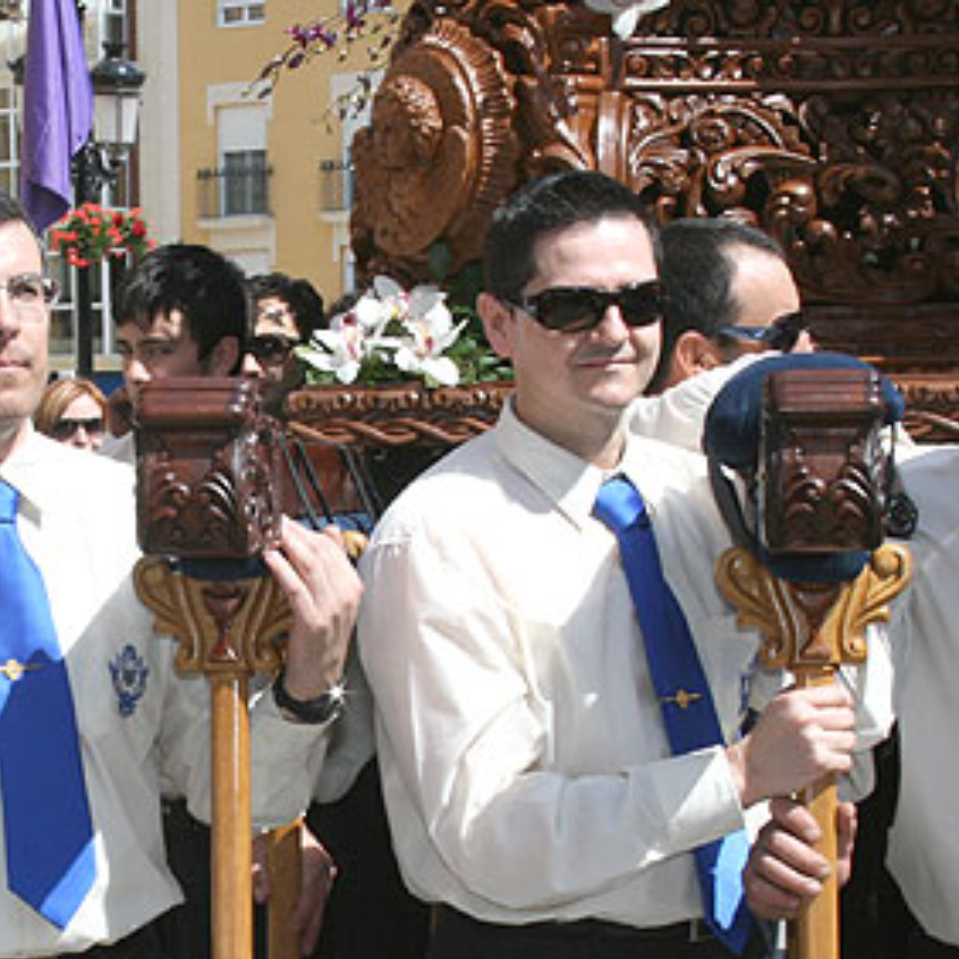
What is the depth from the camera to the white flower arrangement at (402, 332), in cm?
481.6
